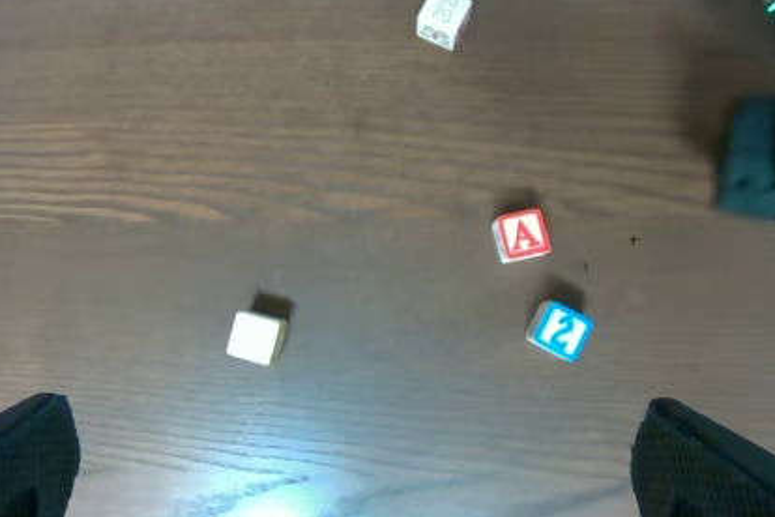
(1) To pick up the numbered block at <562, 326>, how wide is it across?
Solution: 3.6cm.
(2) What is the distance between the camera and the numbered block at <562, 326>?
Solution: 39.4cm.
